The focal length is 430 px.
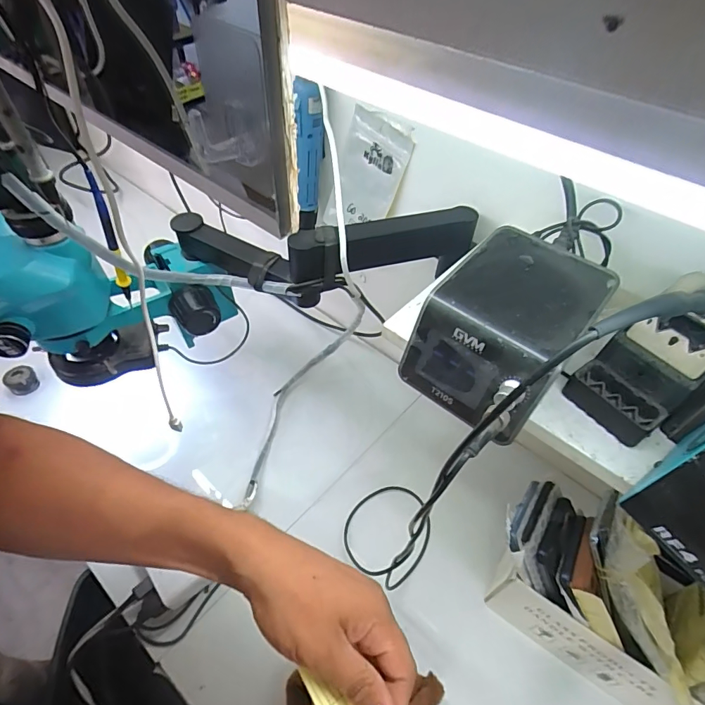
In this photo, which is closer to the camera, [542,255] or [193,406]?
[542,255]

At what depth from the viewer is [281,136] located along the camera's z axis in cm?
15.6

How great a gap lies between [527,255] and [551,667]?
42.8 centimetres

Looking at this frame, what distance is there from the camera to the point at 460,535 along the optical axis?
0.513 meters

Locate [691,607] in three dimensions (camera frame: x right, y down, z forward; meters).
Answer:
(0.303, 0.227, 0.383)

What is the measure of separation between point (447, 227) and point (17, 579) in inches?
54.48

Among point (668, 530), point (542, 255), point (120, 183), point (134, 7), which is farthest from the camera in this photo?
point (120, 183)

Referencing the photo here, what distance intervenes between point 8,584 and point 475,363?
1.410 m

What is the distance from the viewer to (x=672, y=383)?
0.926ft

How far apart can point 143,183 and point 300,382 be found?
0.605 m

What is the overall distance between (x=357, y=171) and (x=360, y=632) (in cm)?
47.8

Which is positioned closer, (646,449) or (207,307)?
(646,449)

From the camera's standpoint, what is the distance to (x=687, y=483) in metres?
0.220

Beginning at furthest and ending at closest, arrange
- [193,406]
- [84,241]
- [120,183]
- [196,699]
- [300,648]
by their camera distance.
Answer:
1. [120,183]
2. [193,406]
3. [196,699]
4. [84,241]
5. [300,648]

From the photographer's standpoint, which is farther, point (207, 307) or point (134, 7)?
point (207, 307)

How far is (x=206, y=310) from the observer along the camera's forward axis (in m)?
0.490

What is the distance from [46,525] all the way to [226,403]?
41.4cm

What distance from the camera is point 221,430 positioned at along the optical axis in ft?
2.420

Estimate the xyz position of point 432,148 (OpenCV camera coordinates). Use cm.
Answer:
(8.6, -22.0, 46.5)

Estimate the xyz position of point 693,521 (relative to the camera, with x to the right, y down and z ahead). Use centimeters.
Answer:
(17.8, 8.8, 22.4)

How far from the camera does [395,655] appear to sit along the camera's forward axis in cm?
27.8

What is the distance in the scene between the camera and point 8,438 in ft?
0.986

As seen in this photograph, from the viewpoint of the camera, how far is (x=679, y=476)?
22.2cm
